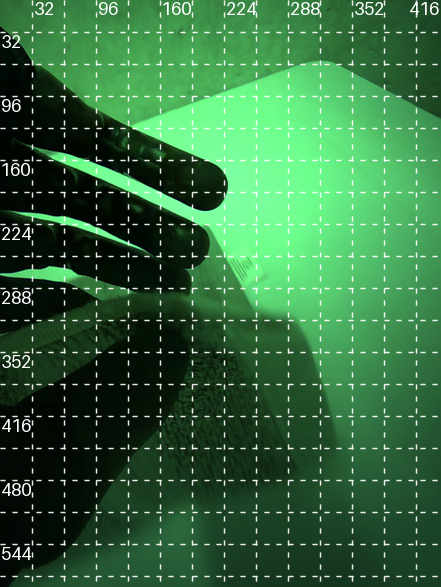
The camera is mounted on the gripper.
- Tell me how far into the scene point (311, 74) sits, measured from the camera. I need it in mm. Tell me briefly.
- 620mm or so.
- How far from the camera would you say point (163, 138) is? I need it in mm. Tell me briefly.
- 607mm.
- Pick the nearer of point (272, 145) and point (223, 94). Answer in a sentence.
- Pretty sure it's point (272, 145).
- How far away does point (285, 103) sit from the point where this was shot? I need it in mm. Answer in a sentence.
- Point (285, 103) sits about 584mm away.
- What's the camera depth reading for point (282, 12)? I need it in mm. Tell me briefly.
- 595mm, roughly.
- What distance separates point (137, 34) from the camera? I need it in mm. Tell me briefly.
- Roughly 570mm.
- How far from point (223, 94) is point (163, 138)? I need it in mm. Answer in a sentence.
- The distance is about 150mm.
